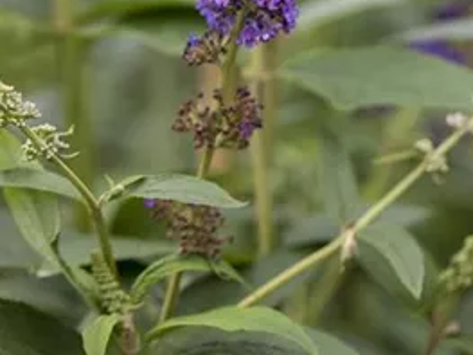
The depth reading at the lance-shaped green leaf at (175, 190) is 752 millimeters.
